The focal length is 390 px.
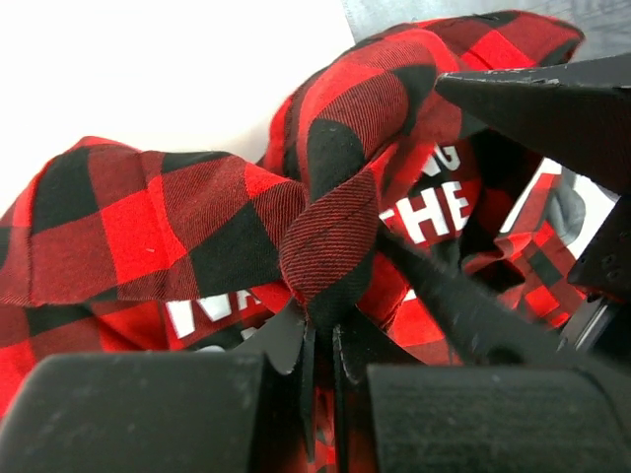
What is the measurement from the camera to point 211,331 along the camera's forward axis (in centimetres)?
23.6

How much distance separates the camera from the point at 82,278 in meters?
0.17

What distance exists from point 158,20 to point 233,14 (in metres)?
0.05

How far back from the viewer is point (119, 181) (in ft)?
0.59

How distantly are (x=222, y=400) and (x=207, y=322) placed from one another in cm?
21.6

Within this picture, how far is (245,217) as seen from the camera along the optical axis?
0.517 ft

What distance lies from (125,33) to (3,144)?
104mm

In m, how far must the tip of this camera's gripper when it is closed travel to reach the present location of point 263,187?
0.05

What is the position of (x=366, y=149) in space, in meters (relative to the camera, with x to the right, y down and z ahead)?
(0.014, -0.027, 0.117)

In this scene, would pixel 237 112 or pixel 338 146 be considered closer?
pixel 338 146

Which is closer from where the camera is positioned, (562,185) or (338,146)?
(338,146)

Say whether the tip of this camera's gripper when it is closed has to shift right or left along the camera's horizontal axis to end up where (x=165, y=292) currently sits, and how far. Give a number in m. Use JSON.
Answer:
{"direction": "left", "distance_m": 0.068}

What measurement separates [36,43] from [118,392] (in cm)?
28.7

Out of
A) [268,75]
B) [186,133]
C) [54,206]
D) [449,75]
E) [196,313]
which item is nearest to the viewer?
[449,75]

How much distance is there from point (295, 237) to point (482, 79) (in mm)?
85

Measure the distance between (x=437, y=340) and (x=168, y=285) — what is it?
21.5 centimetres

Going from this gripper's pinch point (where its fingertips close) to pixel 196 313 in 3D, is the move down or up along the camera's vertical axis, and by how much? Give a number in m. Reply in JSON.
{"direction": "down", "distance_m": 0.028}

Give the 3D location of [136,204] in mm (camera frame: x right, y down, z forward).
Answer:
(-84, -15, 174)

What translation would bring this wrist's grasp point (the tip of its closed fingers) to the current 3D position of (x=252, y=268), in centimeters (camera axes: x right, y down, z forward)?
(-2.8, -0.7, 0.6)

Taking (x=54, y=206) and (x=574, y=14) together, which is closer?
(x=54, y=206)

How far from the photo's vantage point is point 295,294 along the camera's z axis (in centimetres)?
9.8

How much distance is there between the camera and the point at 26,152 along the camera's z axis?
9.10 inches

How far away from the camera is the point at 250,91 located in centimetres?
28.8

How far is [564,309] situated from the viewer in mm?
394

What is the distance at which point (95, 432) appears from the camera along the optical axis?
0.03 m

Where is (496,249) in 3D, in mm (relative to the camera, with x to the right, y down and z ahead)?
(131, 9, 286)

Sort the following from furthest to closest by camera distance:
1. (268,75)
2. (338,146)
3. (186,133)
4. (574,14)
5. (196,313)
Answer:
(574,14) → (268,75) → (186,133) → (196,313) → (338,146)
